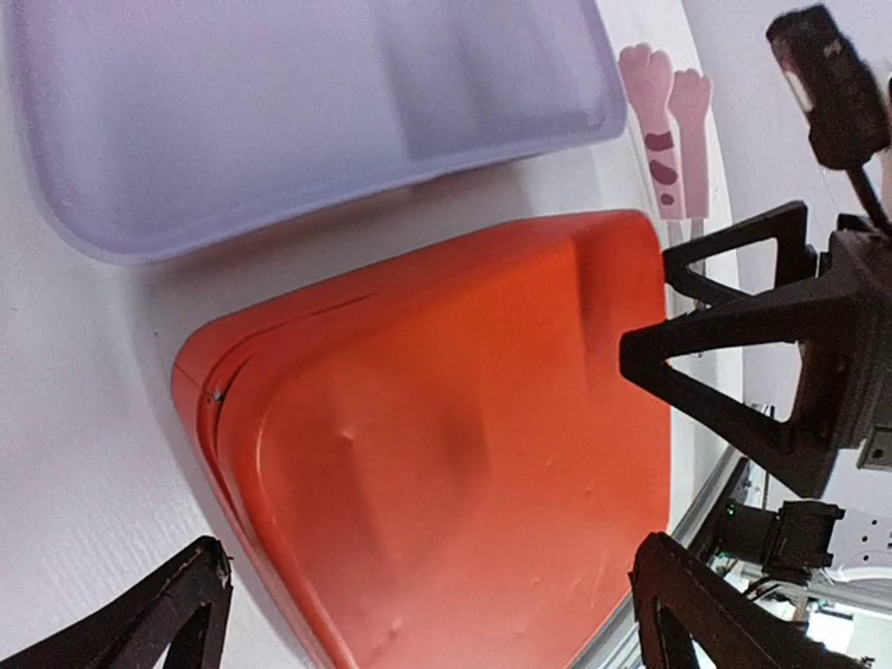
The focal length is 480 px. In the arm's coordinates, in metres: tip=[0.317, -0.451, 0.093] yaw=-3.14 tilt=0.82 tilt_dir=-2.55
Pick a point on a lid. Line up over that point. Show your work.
Lid: at (197, 124)
Where the gripper would land: (391, 548)
Gap right in the image ≈ -0.031 m
Gap up in the image ≈ 0.115 m
Image right, in the arm's axes = (cos(yaw), sin(yaw)) = (cos(-3.14), sin(-3.14)) = (-1.000, -0.002)
Image up, in the arm's axes = (-sin(yaw), cos(yaw)) = (0.002, -1.000)
Move = gap right × image right + gap up × image up = -0.031 × (-1.000, -0.002) + 0.115 × (0.002, -1.000) = (0.031, -0.115) m
Target = tip + move = (0.317, -0.451) + (0.031, -0.115) = (0.348, -0.566) m
Distance to move = √(0.031² + (-0.115)²) = 0.119 m
Already lined up (within 0.02 m)? 0.119 ≥ 0.02, so no
